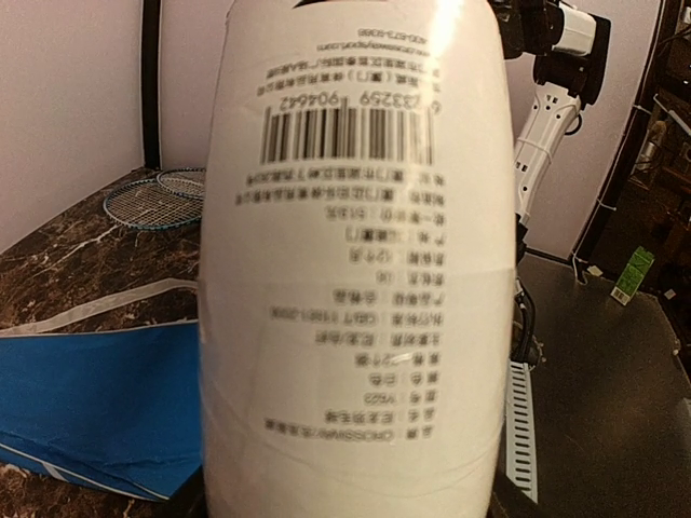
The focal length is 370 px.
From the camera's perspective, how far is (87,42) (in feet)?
1.732

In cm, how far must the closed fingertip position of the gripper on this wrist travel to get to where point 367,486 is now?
5.7

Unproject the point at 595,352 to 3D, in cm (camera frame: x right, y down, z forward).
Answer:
(40.5, 14.4, 47.0)

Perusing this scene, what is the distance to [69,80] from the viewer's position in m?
0.524

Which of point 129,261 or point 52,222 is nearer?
point 129,261

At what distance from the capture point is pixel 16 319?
1.186 ft

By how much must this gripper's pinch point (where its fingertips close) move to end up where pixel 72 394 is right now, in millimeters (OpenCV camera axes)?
(-267, 81, 198)

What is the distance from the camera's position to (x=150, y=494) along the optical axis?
0.061 metres

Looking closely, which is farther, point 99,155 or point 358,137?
point 99,155

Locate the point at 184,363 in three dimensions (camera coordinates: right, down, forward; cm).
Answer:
(-16.1, 10.9, 36.0)

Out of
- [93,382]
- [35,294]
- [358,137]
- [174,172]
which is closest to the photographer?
[358,137]

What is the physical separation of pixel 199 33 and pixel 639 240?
1032mm

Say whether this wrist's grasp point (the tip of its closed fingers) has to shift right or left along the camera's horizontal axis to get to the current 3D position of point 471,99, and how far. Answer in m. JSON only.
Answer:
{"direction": "right", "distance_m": 0.017}

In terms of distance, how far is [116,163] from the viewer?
73.5cm

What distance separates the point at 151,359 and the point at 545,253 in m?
0.747

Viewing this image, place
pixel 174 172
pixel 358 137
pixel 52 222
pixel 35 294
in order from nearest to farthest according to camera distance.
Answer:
pixel 358 137
pixel 35 294
pixel 52 222
pixel 174 172

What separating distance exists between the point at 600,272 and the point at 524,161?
1.442 feet

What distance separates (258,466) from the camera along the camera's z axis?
43 mm

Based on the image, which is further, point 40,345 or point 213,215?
point 40,345

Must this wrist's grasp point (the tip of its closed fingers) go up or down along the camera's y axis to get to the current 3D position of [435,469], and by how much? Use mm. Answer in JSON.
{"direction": "up", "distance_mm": 26}

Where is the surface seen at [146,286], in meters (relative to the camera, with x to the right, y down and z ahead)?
(-0.259, 0.036, 0.461)

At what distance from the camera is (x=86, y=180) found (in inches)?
25.94

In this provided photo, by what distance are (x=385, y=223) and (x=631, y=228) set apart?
0.809 meters

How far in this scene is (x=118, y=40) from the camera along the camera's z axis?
600 mm

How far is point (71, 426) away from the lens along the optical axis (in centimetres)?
26.2

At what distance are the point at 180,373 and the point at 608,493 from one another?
19.33 inches

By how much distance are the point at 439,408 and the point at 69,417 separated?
37.4cm
